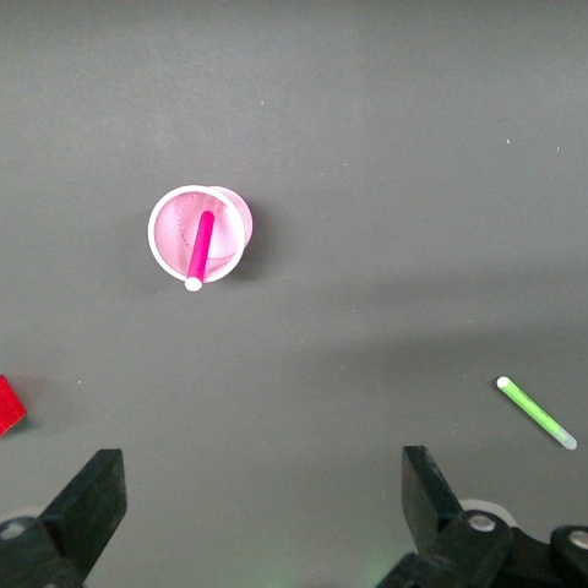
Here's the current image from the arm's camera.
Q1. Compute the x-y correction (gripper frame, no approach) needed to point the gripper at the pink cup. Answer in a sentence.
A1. The offset is 0.113 m to the left and 0.117 m up.

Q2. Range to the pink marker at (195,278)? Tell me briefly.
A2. Roughly 0.430 m from the viewpoint.

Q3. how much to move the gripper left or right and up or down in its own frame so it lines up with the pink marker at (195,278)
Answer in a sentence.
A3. To center the pink marker at (195,278) on the tool axis, the gripper moves 0.081 m to the left and 0.057 m up.

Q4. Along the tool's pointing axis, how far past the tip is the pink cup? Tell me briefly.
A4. 0.335 m along the approach axis.

